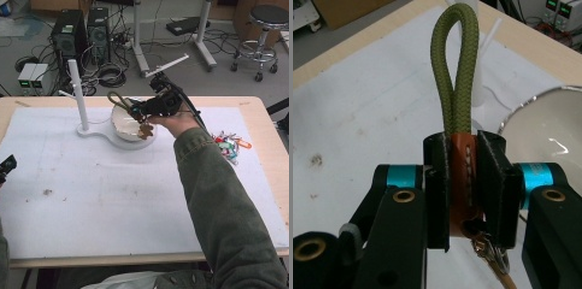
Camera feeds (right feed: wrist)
For this image, determine the depth of the spot at pixel column 298, row 196. Tell me briefly.
That's 0.343 m.
Looking at this photo, what's the depth of the orange keychain at column 463, row 181? Tell me briefly.
The camera is 0.094 m from the orange keychain at column 463, row 181.
From where the camera stands, is the spot at pixel column 372, row 154 or the spot at pixel column 441, row 59 closer? Tell me briefly.
I'd say the spot at pixel column 441, row 59.
the depth at the spot at pixel column 415, row 205? Tell me briefly.
Looks like 0.066 m.
Guess how far the spot at pixel column 499, row 116 is from the lens. Tell me briefly.
0.334 m from the camera.
